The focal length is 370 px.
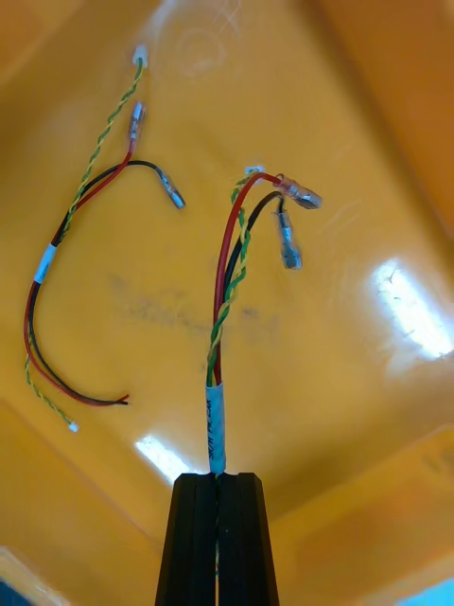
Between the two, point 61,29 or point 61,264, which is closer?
point 61,29

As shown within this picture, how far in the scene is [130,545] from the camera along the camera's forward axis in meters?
0.250

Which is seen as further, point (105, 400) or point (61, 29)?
point (105, 400)

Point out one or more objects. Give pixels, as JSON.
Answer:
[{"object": "loose cable", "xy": [43, 263]}, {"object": "held cable", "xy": [224, 284]}]

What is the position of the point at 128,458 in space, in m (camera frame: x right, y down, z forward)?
(-0.059, 0.101, 0.241)

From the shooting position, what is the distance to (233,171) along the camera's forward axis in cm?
18.5

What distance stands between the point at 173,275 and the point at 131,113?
81 mm

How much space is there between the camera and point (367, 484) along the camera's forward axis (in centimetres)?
24.0

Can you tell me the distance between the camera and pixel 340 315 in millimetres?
210

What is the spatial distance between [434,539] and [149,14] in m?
0.296

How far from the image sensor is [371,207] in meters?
0.190

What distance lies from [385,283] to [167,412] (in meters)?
0.148

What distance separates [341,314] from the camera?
21.0 centimetres

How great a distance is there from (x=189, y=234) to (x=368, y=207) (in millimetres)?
93

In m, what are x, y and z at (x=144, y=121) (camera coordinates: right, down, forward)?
(-0.036, -0.086, 0.177)

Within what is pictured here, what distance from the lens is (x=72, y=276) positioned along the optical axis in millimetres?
201

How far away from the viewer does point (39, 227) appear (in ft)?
0.634
